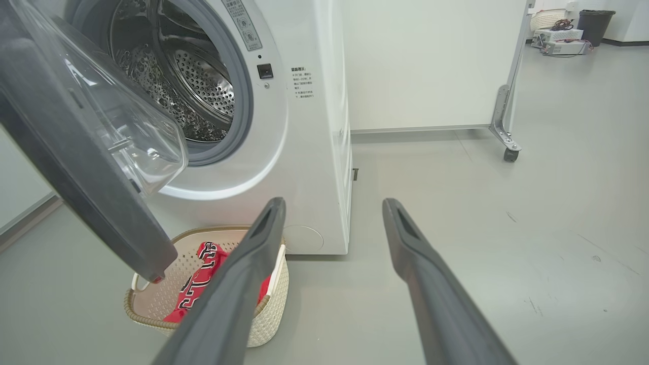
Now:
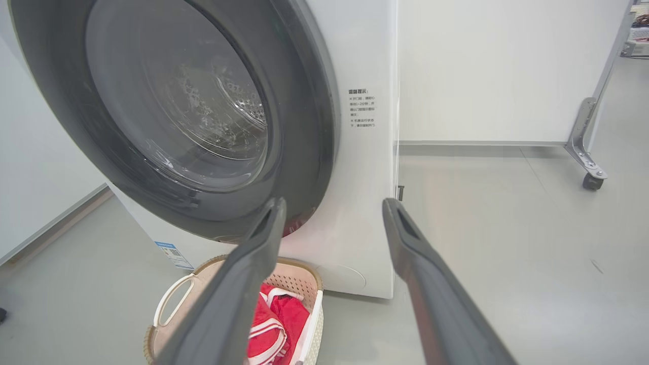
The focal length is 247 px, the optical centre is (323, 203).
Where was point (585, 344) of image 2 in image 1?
[500, 274]
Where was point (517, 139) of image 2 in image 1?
[450, 124]
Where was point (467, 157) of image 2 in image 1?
[411, 142]
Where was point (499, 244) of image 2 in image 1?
[435, 207]
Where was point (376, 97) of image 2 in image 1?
[312, 73]
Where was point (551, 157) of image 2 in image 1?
[479, 139]
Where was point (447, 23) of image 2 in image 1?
[384, 24]
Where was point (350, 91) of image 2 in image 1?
[292, 69]
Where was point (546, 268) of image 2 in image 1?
[471, 222]
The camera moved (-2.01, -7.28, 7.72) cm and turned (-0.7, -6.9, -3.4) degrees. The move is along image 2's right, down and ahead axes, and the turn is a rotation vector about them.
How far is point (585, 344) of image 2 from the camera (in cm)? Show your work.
Same point in image 1: (500, 274)
Lens distortion: too large to triangulate
Depth ~ 39.7 cm
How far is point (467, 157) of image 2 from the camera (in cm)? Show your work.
Same point in image 1: (411, 142)
Lens distortion: small
With the camera's turn undone = (411, 142) rotated by (0.7, 6.9, 3.4) degrees = (450, 142)
Parallax in x = 450 - 467 = -17 px
Pixels from centre = 450 - 323 = 127 px
Depth = (focal length * move right - pixels from centre * move ahead) / parallax = (247 * (-2.01) - 127 * 7.72) / (-17) = (-496.47 - 980.44) / (-17) = -1476.91 / (-17) = 86.9 cm
